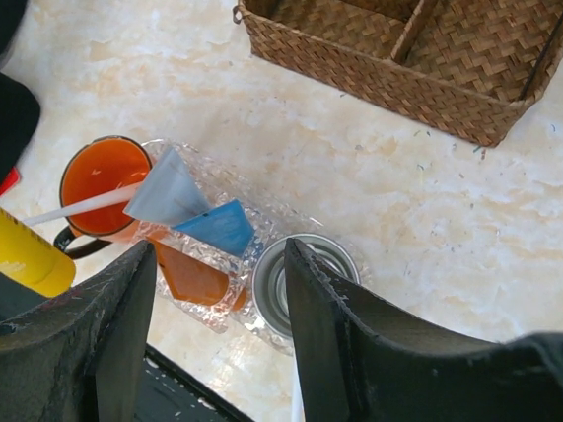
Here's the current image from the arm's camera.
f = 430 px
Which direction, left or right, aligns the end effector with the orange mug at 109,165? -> Left.
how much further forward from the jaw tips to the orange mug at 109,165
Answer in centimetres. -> 19.3 centimetres.
